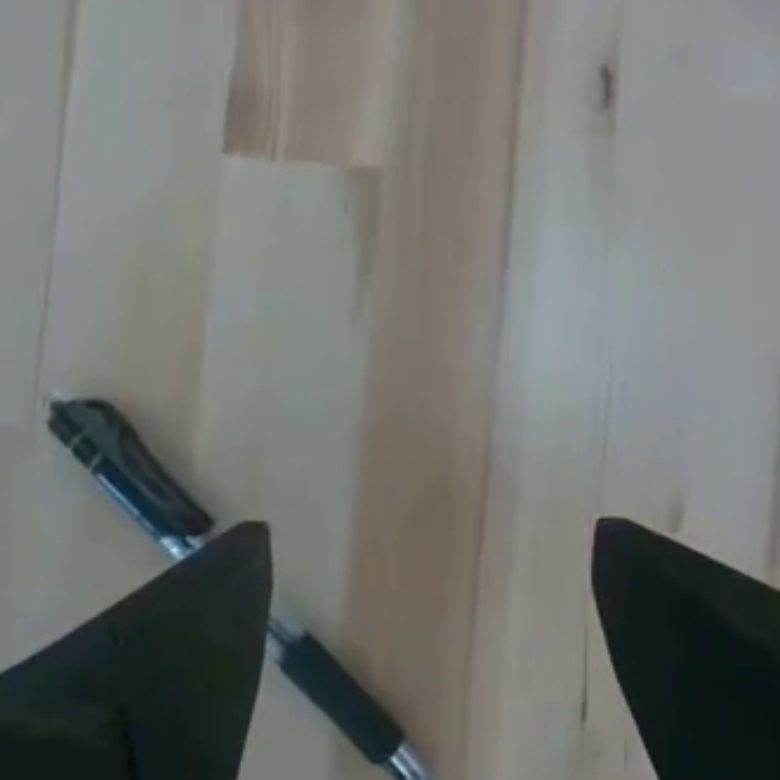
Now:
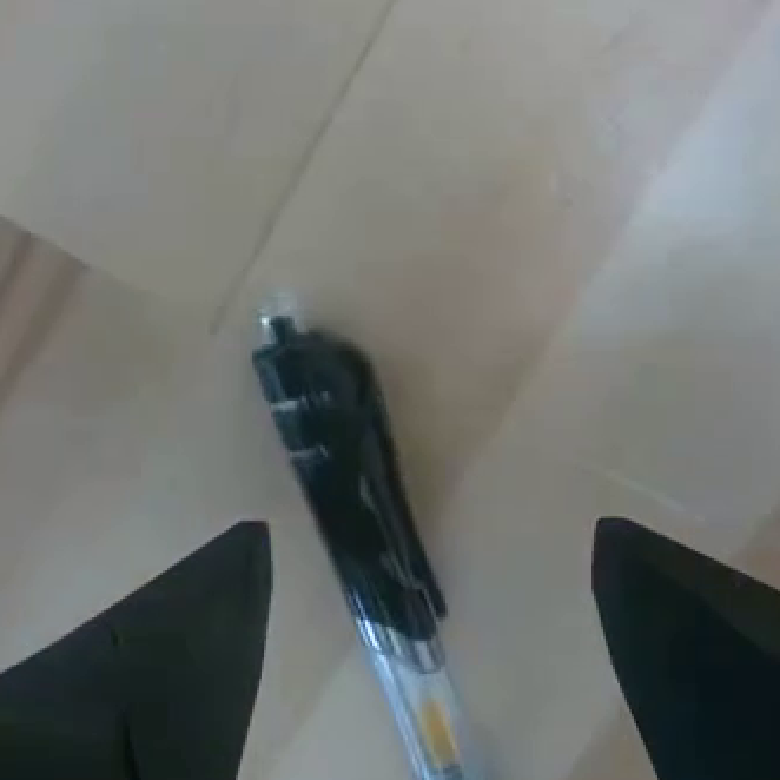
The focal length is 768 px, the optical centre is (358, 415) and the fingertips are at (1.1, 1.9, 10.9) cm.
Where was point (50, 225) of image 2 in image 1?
out of view
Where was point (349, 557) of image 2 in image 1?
[145, 506]
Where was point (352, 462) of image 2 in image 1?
[123, 458]
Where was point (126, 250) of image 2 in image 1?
out of view
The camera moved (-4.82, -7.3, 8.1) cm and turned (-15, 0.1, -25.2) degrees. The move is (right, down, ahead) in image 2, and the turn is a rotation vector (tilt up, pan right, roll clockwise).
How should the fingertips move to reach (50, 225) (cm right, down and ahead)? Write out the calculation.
Same point in image 1: out of view, so can't triangulate
Depth by eye ≈ 11.0 cm
Right of the camera = (x - centre x) * depth / focal length = (50 - 358) * 11.0 / 768 = -4.4 cm
Down from the camera = (y - centre y) * depth / focal length = (225 - 415) * 11.0 / 768 = -2.7 cm
Offset = (right, down, depth) - fingertips = (-4.4, -2.7, 11.0) - (1.1, 1.9, 10.9) = (-5.5, -4.6, 0.1) cm
Between the fingers? no
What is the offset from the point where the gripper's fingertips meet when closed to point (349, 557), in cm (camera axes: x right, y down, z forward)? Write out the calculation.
Same point in image 1: (145, 506)
Lens distortion: small
Without the rotation = (145, 506) rotated by (15, -0.1, 25.2) degrees = (165, 208)
Disparity in y = 208 - 557 = -349 px
Pixels from centre = 208 - 415 = -207 px
Depth = (focal length * move down - pixels from centre * move ahead) / disparity = (768 * (-7.3) - (-207) * 8.1) / (-349) = (-5606.4 - (-1676.7)) / (-349) = -3929.7 / (-349) = 11.3 cm
Right of the camera = (x - centre x) * depth / focal length = (349 - 358) * 11.3 / 768 = -0.1 cm
Down from the camera = (y - centre y) * depth / focal length = (557 - 415) * 11.3 / 768 = 2.1 cm
Offset = (right, down, depth) - fingertips = (-0.1, 2.1, 11.3) - (1.1, 1.9, 10.9) = (-1.2, 0.2, 0.4) cm
Between the fingers? yes
